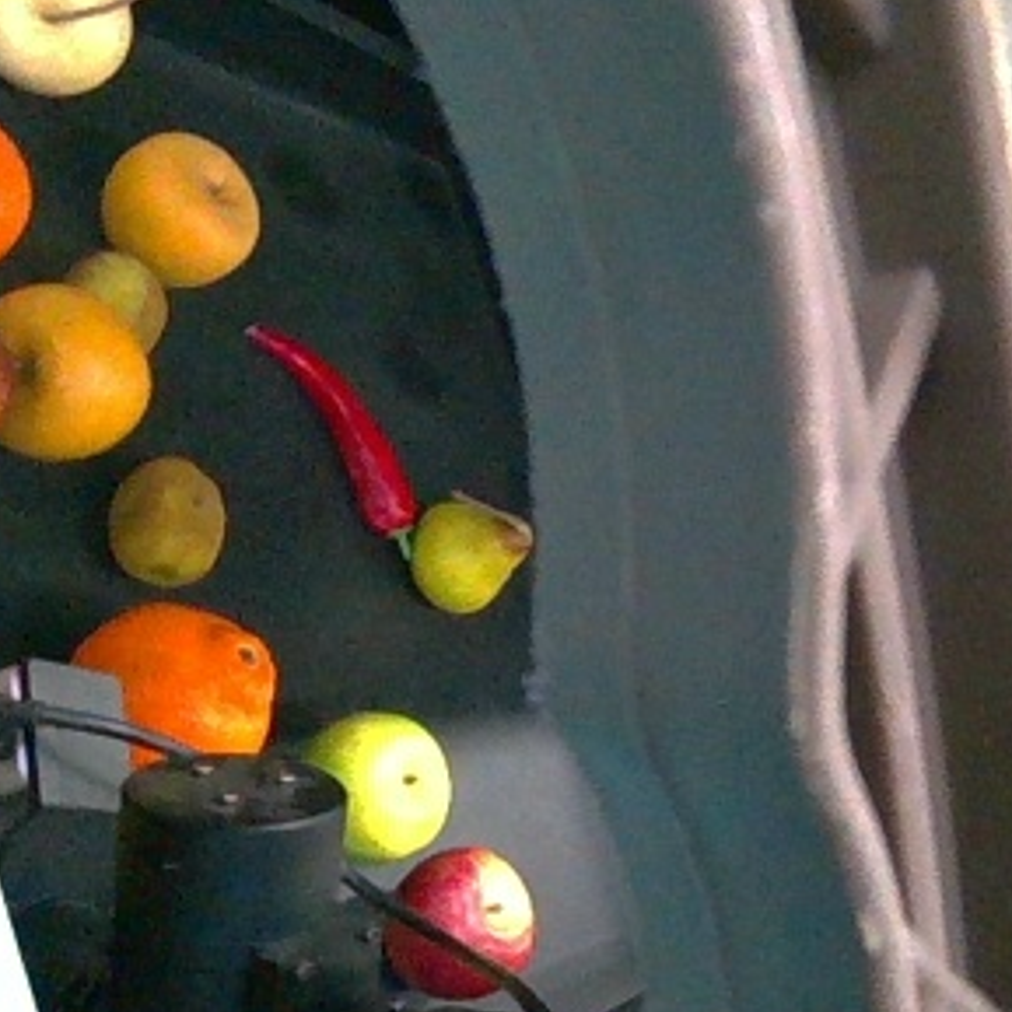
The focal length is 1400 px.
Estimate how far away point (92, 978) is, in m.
0.368
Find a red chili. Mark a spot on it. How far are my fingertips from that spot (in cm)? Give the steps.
Where the fingertips would meet: at (795, 919), depth ≈ 10.2 cm
Red chili: at (344, 432), depth ≈ 86.5 cm
Forward = object depth − fingertip depth = 86.5 − 10.2 = 76.3 cm
Right of the fingertips ≈ -21.2 cm
Down from the fingertips ≈ -14.1 cm
Total distance = √(forward² + right² + down²) = √(76.3² + (-21.2)² + (-14.1)²) = 80.4 cm
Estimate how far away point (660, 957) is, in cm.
6.1
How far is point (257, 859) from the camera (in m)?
0.347
